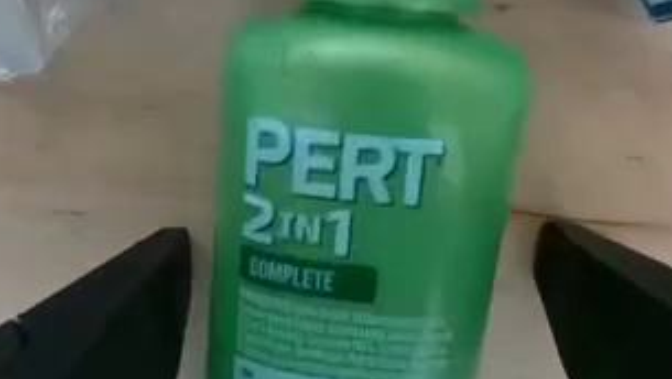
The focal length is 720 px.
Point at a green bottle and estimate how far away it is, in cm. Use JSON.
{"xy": [373, 93], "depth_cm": 7.2}
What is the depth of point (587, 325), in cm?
9.2
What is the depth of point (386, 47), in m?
0.073
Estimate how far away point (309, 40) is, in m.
0.074
